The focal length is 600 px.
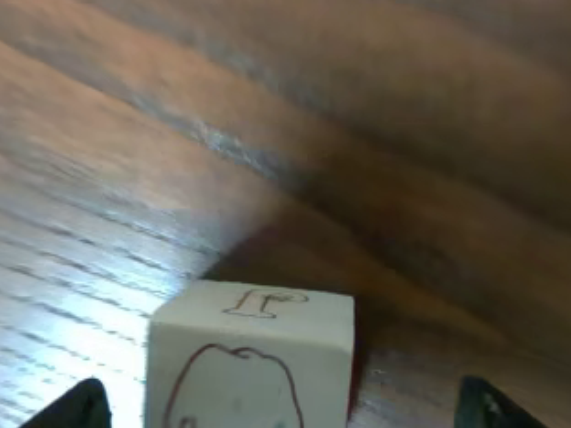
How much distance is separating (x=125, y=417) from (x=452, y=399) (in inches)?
2.55

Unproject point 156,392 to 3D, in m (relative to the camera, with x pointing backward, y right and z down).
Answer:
(-0.086, -0.019, 0.026)

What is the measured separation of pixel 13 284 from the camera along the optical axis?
0.393 feet

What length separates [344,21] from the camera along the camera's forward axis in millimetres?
108

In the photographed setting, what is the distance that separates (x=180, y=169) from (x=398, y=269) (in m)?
0.045

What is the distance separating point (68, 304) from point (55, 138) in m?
0.033

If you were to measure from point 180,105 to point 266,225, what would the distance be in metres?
0.028

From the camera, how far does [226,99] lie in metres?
0.112

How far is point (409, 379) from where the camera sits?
11.3 cm

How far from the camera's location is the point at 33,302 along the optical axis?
0.120 meters

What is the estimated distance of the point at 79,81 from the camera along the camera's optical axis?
0.376 ft

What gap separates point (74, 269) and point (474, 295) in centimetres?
7.8

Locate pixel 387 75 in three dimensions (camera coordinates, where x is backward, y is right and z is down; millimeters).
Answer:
(-108, 18, -25)

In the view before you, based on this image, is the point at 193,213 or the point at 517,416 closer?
the point at 517,416

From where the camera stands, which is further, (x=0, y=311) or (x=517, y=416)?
(x=0, y=311)

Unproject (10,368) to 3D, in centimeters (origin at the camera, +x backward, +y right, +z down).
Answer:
(-12.2, -5.7, 3.2)

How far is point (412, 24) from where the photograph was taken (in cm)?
10.7

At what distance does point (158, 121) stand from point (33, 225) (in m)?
0.033

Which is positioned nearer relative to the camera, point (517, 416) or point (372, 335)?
point (517, 416)

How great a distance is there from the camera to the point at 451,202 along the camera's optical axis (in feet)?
0.357

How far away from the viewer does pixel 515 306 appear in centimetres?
10.9
